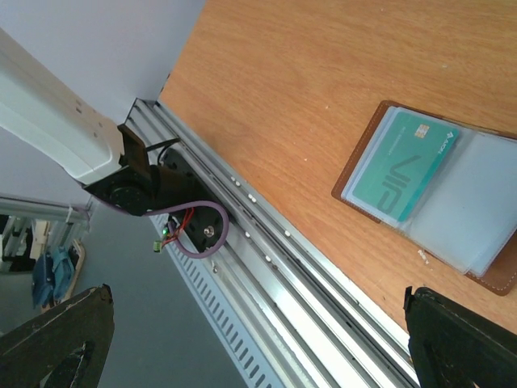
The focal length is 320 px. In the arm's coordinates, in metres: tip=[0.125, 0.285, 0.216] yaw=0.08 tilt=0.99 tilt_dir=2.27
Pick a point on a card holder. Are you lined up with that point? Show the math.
Card holder: at (499, 278)
Where the gripper would land if it went straight down: (435, 295)
Gap right in the image ≈ 0.043 m
Gap up in the image ≈ 0.013 m
Image right, in the arm's axes = (cos(yaw), sin(yaw)) = (cos(0.08), sin(0.08)) = (0.997, 0.080)
Image up, in the arm's axes = (-sin(yaw), cos(yaw)) = (-0.080, 0.997)
Move = gap right × image right + gap up × image up = 0.043 × (0.997, 0.080) + 0.013 × (-0.080, 0.997) = (0.042, 0.016) m
Goal = tip + move = (0.125, 0.285) + (0.042, 0.016) = (0.167, 0.301) m
Length of the move = √(0.042² + 0.016²) = 0.045 m
Lined up (within 0.02 m)? 0.045 ≥ 0.02, so no
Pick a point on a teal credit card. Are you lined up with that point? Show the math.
Teal credit card: at (417, 141)
Where the gripper would land if it went straight down: (435, 295)
Gap right in the image ≈ 0.007 m, after correcting for the viewing angle (in raw pixels, the point is left of the landing spot)
Gap up in the image ≈ 0.125 m
Image right, in the arm's axes = (cos(yaw), sin(yaw)) = (cos(0.08), sin(0.08)) = (0.997, 0.080)
Image up, in the arm's axes = (-sin(yaw), cos(yaw)) = (-0.080, 0.997)
Move = gap right × image right + gap up × image up = 0.007 × (0.997, 0.080) + 0.125 × (-0.080, 0.997) = (-0.003, 0.125) m
Goal = tip + move = (0.125, 0.285) + (-0.003, 0.125) = (0.122, 0.410) m
Length of the move = √((-0.003)² + 0.125²) = 0.125 m
Lined up (within 0.02 m)? 0.125 ≥ 0.02, so no
